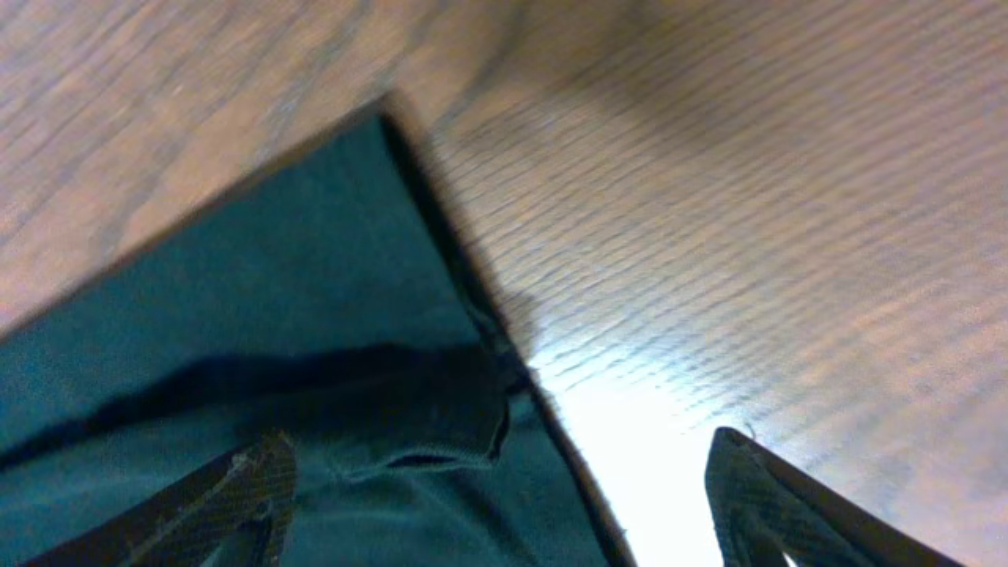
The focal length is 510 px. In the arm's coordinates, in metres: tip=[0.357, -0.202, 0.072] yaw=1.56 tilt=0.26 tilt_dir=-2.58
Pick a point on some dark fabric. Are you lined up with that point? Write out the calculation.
Dark fabric: pixel (300, 322)
Spot straight below the gripper: (535, 333)
Gap right in the picture ≈ -0.083 m
Gap up in the picture ≈ 0.001 m
Picture right, in the arm's axes = (cos(yaw), sin(yaw)) = (cos(1.56), sin(1.56)) = (0.011, 1.000)
Picture up, in the arm's axes = (-sin(yaw), cos(yaw)) = (-1.000, 0.011)
Move = gap right * picture right + gap up * picture up = -0.083 * (0.011, 1.000) + 0.001 * (-1.000, 0.011) = (-0.002, -0.083) m
Goal = tip + move = (0.357, -0.202) + (-0.002, -0.083) = (0.355, -0.285) m
Distance to move = sqrt((-0.002)^2 + (-0.083)^2) = 0.083 m
Lined up (within 0.02 m)? 0.083 >= 0.02, so no
